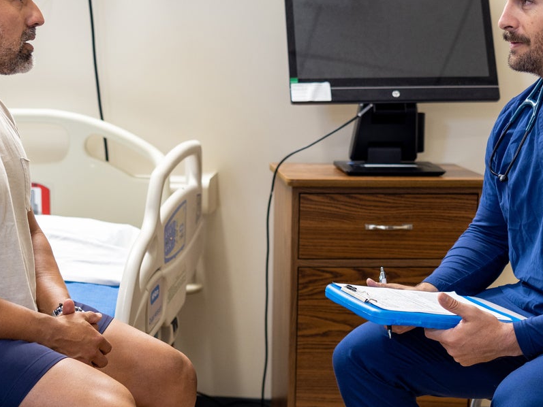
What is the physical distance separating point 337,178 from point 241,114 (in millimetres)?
571

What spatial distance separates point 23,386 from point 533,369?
0.87 m

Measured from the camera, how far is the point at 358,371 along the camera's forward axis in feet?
6.96

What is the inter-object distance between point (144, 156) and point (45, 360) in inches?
60.0

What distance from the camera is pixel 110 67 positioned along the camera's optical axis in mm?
3201

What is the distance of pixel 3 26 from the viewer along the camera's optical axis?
192 cm

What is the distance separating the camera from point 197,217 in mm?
3086

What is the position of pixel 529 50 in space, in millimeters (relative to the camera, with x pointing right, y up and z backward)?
(481, 283, -2027)

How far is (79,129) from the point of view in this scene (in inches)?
126

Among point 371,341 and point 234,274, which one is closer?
point 371,341

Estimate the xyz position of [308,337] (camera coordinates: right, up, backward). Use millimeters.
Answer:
(97, -350, -2762)

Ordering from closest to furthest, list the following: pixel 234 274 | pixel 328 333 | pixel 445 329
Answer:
pixel 445 329 < pixel 328 333 < pixel 234 274

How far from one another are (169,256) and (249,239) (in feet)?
1.66

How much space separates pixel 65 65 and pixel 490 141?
1465 millimetres

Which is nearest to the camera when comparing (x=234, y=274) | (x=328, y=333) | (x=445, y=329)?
(x=445, y=329)

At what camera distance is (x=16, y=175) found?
2.02 m

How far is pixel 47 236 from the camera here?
2.78 m

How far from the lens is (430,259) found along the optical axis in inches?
108

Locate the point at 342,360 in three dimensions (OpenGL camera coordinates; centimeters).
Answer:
(14, -32, -215)

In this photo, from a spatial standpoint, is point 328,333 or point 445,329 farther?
point 328,333

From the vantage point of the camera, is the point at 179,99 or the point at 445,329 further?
the point at 179,99

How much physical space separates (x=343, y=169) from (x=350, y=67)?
0.91 feet

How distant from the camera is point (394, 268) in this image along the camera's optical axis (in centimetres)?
275
